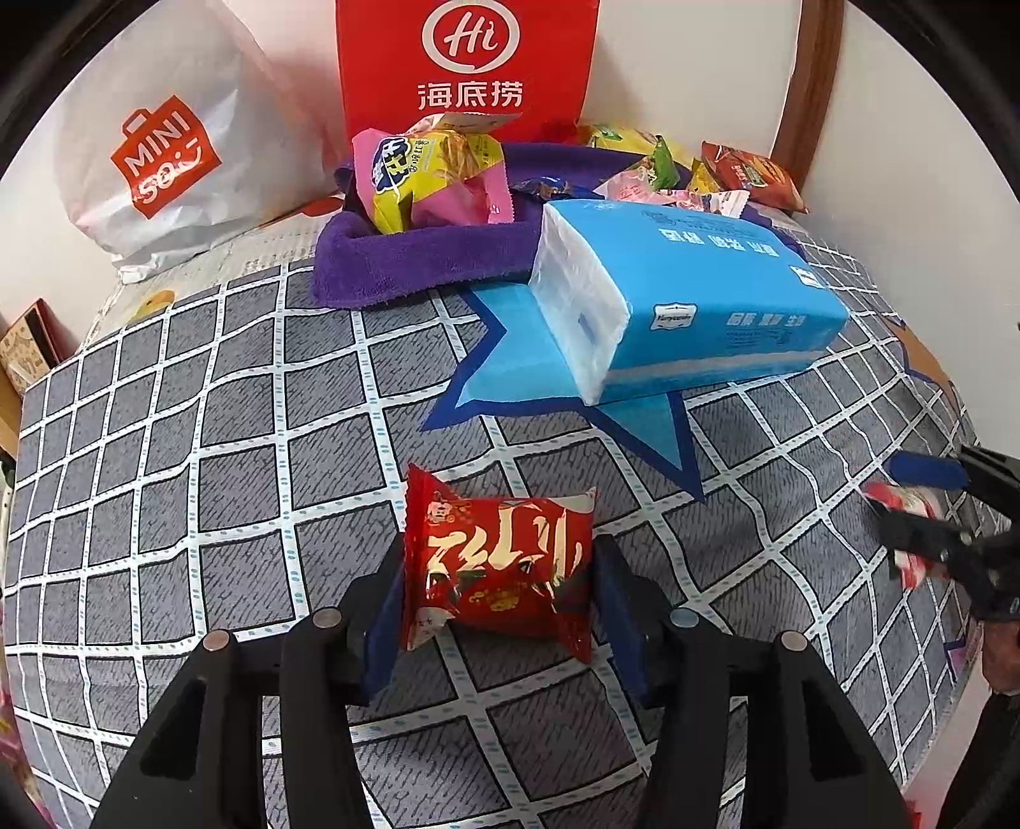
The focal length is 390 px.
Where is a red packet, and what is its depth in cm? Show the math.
Pixel: (503, 562)
Edges: (405, 557), (590, 570)
Span in pixels = √((590 - 405)² + (570 - 557)²) = 185 px
Real span ≈ 5.0 cm
Depth = focal length · real span / span in pixels = 390 · 5.0 / 185 = 10.5 cm
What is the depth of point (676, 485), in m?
0.140
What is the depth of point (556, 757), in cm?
8.3
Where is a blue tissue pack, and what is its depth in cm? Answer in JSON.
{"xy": [689, 306], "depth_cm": 12.0}
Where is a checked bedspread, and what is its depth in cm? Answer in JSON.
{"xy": [190, 408], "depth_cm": 14.6}
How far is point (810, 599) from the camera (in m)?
0.109
